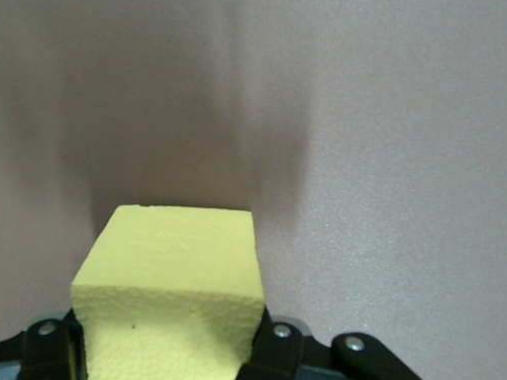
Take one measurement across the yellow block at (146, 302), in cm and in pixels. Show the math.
Real size ≈ 5.6 cm
Endpoints: (73, 302), (263, 302)
Size in the image = 263 - 73 = 190 px
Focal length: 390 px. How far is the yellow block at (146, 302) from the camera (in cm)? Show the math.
Depth = focal length * real size / size in the image = 390 * 5.6 / 190 = 11.5 cm
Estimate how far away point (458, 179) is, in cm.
15.5
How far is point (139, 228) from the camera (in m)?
0.147
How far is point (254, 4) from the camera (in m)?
0.152
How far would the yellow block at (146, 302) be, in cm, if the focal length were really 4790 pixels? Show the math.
Depth = focal length * real size / size in the image = 4790 * 5.6 / 190 = 141.2 cm
